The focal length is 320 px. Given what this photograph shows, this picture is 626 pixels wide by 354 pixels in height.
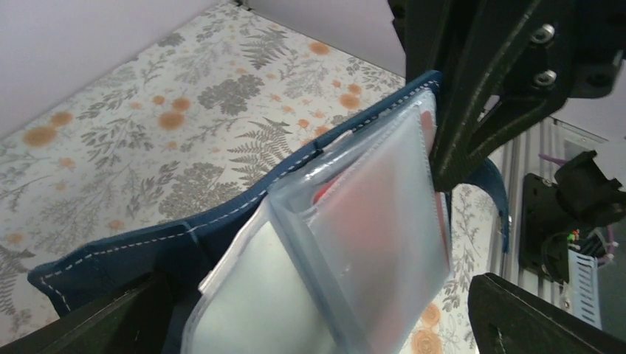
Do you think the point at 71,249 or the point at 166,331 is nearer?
the point at 166,331

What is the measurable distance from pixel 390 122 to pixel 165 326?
8.9 cm

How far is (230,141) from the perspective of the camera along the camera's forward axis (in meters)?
0.52

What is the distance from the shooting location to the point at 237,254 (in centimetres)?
7.9

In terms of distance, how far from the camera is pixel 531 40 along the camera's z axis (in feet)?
0.38

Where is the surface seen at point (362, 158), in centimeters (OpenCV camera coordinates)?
(1.3, -0.5, 8.9)

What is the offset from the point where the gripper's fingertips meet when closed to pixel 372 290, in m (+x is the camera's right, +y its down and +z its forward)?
(0.018, 0.004, 0.013)

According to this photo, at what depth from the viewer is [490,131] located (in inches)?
5.05

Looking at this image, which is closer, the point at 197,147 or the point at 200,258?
the point at 200,258

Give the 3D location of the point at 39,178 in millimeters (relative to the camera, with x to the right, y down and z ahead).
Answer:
(-372, 4, 428)

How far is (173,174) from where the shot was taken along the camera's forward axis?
1.532 feet

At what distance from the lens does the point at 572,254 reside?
502 mm

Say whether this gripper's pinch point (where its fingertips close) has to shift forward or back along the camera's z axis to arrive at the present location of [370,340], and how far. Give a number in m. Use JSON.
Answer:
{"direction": "forward", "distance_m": 0.019}

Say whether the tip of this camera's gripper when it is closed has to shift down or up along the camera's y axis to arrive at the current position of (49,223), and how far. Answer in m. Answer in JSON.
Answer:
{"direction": "down", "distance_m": 0.025}

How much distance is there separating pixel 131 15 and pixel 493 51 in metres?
0.64

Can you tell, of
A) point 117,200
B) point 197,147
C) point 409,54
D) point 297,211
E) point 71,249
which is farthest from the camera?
point 197,147

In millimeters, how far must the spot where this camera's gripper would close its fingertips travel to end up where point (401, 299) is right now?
44

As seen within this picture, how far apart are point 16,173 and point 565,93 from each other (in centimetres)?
58.7

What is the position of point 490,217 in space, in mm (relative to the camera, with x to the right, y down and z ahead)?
(289, 69, 521)

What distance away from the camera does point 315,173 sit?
0.08m

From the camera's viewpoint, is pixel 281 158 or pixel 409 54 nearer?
pixel 409 54

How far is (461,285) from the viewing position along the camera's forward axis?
1.457 ft

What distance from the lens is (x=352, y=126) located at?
94 mm

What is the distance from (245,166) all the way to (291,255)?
1.385 ft

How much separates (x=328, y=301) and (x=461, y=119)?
76 millimetres

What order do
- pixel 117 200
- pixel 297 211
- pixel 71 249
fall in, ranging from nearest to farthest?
pixel 297 211 < pixel 71 249 < pixel 117 200

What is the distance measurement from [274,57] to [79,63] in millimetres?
341
